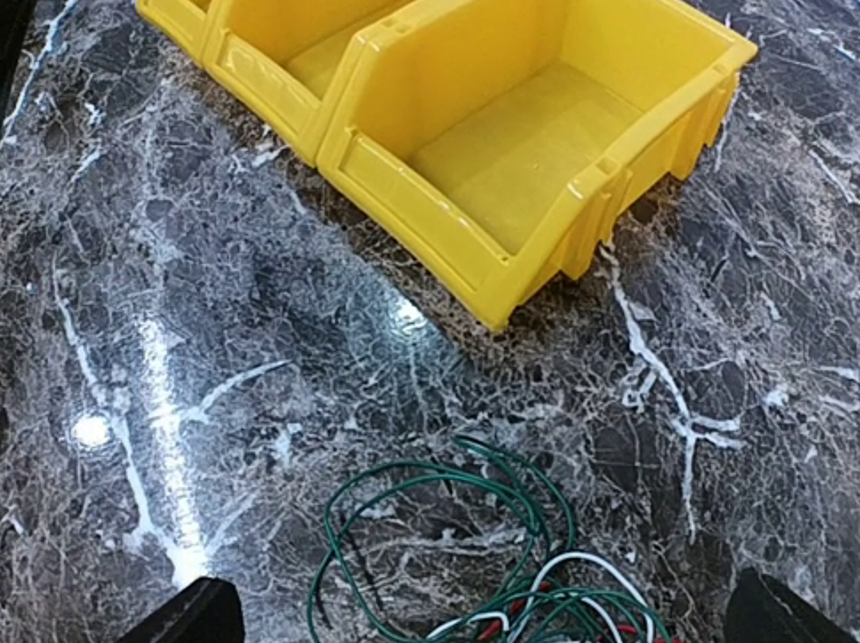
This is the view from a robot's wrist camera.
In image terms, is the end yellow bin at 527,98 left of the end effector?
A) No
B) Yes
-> A
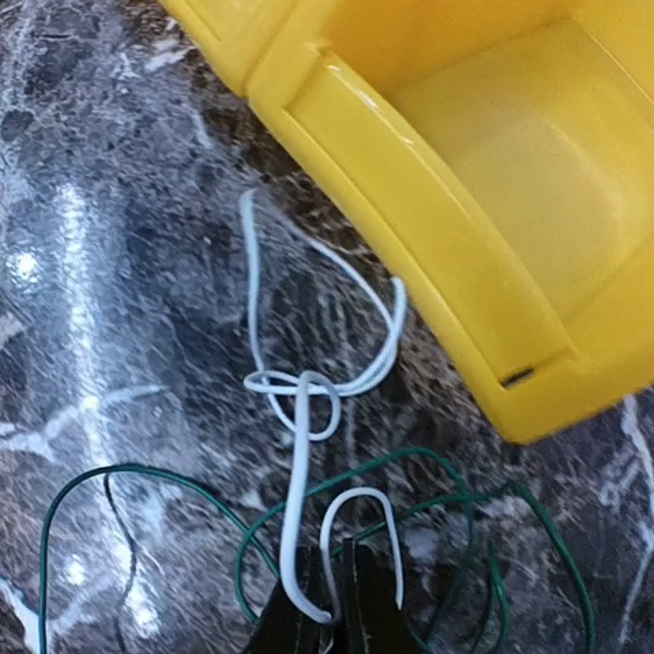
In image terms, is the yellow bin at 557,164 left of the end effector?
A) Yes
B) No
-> B
